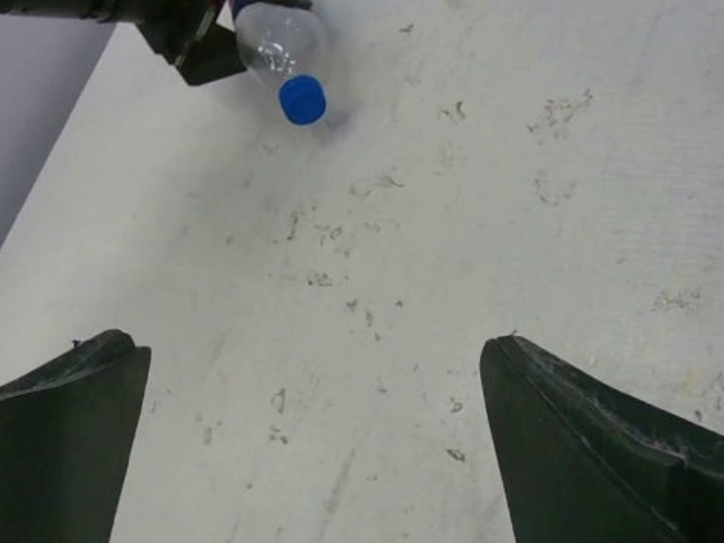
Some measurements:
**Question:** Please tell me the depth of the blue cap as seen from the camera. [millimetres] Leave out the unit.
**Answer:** 441

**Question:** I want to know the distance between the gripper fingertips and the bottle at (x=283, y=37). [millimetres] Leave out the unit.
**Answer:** 361

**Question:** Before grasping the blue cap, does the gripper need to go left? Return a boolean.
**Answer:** True

